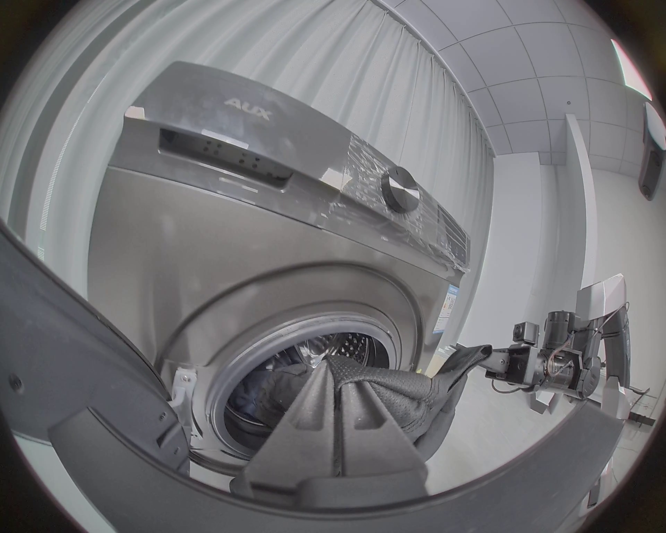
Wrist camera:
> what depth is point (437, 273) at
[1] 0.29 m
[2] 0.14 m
[1] 0.29 m
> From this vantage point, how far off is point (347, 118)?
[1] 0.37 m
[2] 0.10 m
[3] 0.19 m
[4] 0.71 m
[4] 0.71 m
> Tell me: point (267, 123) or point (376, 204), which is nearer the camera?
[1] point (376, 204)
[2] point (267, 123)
[2] point (267, 123)
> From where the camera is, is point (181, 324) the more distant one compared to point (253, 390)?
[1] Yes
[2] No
[2] No
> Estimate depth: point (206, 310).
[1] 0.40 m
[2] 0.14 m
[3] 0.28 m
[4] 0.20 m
[2] 0.14 m
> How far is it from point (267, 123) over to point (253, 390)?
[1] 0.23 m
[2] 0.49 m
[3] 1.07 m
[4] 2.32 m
[2] 0.49 m
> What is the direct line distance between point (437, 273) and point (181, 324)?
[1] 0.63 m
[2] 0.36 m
[2] 0.36 m
